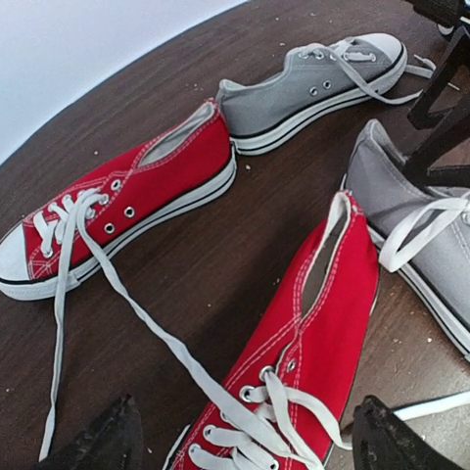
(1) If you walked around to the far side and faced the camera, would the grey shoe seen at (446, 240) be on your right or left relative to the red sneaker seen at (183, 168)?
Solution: Left.
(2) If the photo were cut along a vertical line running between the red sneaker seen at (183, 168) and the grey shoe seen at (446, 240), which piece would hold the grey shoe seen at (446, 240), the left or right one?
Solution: Right.
